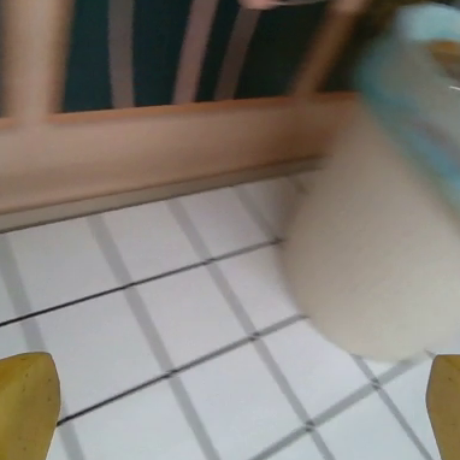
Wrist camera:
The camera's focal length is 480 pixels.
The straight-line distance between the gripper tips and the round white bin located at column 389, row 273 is 36.6 cm.
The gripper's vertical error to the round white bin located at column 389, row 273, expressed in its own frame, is 17.7 cm down.
